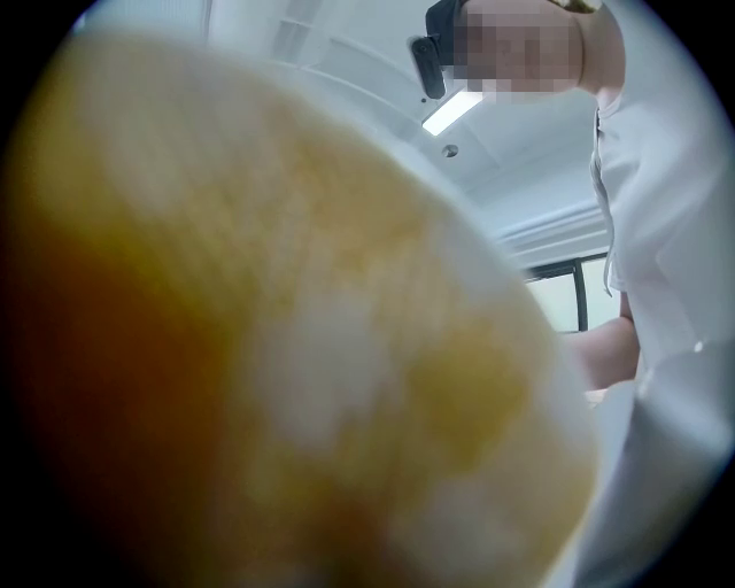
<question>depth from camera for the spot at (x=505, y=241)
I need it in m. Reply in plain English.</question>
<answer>Estimated at 1.62 meters.</answer>
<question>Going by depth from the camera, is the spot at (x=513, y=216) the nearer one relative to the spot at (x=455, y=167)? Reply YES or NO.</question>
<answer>YES.</answer>
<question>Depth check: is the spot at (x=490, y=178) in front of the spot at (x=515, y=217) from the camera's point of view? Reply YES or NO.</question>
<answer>NO.</answer>
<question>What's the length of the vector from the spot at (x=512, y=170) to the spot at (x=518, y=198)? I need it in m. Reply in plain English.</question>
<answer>The distance is about 0.57 meters.</answer>
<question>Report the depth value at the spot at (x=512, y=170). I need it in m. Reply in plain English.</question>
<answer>Somewhere near 1.82 meters.</answer>
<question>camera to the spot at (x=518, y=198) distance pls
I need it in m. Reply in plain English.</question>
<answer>Depth: 1.73 meters.</answer>
